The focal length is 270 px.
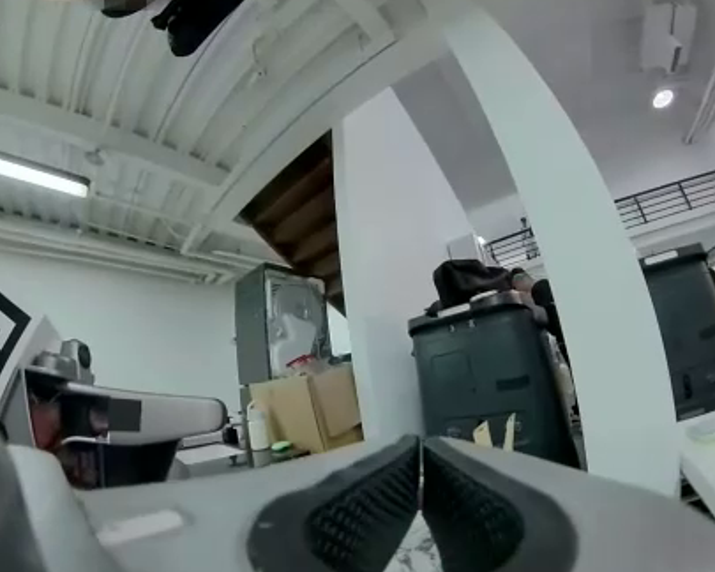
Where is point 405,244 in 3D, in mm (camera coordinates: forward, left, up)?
(1734, -309, 277)

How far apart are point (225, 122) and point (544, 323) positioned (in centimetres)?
237.0

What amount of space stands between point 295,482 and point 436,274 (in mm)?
1113

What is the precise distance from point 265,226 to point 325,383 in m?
2.104

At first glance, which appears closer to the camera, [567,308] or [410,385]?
[567,308]

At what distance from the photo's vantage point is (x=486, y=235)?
20.669 feet

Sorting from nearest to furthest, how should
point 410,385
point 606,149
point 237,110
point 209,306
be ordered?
point 410,385, point 237,110, point 209,306, point 606,149

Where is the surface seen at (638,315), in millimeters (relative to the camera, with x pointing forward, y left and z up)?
(367, -579, -54)

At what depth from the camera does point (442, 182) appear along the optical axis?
3.060 m

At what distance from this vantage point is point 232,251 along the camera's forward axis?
314.0cm

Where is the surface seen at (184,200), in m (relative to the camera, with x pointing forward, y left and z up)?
(2.475, 1.724, 0.840)

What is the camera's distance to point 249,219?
2.632 meters

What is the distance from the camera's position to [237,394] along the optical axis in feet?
10.808

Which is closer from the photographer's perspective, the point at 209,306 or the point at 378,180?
the point at 378,180

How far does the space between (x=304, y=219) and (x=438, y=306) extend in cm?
194.8

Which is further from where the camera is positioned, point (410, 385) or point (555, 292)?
point (410, 385)

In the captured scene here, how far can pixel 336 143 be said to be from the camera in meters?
1.584

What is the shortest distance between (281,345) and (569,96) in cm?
626.9

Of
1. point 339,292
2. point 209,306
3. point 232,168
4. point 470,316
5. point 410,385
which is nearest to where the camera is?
point 470,316

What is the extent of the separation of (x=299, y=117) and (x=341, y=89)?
1.074 feet

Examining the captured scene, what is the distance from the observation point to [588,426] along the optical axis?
394 mm

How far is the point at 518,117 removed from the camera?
24.55 inches

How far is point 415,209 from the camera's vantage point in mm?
2091
